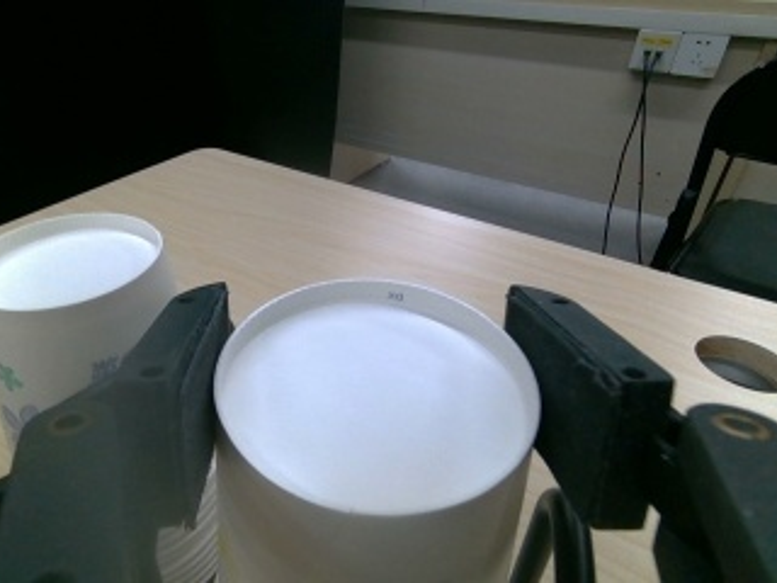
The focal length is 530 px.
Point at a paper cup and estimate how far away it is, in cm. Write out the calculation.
Location: (375, 389)
Endpoints: (222, 431), (535, 431)
Size in pixels = 535 - 222 = 313 px
True size ≈ 4.6 cm
Distance from the camera = focal length * true size / size in pixels = 530 * 4.6 / 313 = 7.8 cm
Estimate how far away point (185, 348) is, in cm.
7.7
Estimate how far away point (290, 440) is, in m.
0.076
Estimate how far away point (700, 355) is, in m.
0.332
